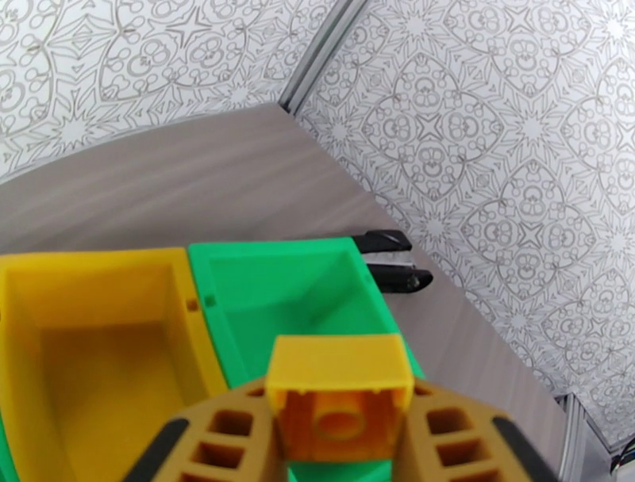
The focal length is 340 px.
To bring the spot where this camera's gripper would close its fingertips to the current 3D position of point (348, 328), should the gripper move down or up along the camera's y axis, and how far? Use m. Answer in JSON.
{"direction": "down", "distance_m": 0.021}

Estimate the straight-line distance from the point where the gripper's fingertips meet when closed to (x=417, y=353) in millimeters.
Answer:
247

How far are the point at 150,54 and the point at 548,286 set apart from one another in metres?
0.590

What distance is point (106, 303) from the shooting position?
0.157 m

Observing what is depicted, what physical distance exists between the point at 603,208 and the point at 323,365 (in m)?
0.461

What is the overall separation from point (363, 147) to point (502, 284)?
300 mm

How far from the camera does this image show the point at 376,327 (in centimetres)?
21.2

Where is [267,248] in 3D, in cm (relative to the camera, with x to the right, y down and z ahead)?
(-3.8, 1.0, 19.4)

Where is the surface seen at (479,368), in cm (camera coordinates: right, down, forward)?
(17.5, 16.3, 34.0)

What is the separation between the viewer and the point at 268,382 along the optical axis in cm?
6.4

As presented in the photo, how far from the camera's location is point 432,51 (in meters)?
0.386

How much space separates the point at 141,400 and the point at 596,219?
534 millimetres

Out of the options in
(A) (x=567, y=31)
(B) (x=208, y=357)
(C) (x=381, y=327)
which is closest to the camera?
(B) (x=208, y=357)

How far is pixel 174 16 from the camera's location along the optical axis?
24.0cm

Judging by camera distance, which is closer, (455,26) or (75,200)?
(75,200)

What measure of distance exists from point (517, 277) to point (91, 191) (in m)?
0.539

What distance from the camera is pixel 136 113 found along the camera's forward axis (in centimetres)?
30.3

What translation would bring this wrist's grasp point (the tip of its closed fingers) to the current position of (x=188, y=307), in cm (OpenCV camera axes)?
(-7.5, -1.0, 6.1)

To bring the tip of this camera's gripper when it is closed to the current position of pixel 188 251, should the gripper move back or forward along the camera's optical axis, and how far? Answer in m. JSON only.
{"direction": "forward", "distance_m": 0.075}

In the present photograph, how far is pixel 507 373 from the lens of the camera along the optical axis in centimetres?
36.0

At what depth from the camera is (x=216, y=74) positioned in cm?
35.7

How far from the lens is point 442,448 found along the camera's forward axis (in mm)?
53

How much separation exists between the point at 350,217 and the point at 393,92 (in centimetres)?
20.1

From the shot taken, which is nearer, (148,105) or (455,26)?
(148,105)

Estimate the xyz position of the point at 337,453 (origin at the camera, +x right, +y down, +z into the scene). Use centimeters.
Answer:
(0.1, 5.4, 6.6)

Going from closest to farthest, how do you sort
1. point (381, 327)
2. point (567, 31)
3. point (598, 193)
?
point (381, 327), point (567, 31), point (598, 193)

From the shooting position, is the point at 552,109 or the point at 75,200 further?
the point at 552,109
